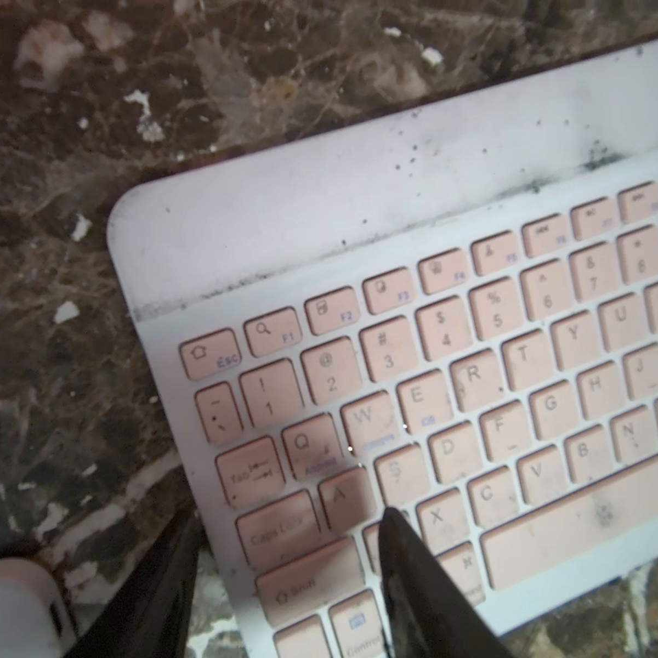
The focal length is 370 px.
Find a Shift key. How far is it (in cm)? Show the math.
Location: (317, 579)
Opposite edges: (262, 604), (360, 560)
Size in the image = √((360 - 262)² + (604 - 560)²) = 107 px
Real size ≈ 2.9 cm
Depth = focal length · real size / size in the image = 370 · 2.9 / 107 = 10.0 cm
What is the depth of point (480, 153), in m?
0.103
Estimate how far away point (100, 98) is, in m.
0.091
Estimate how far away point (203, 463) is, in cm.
9.6
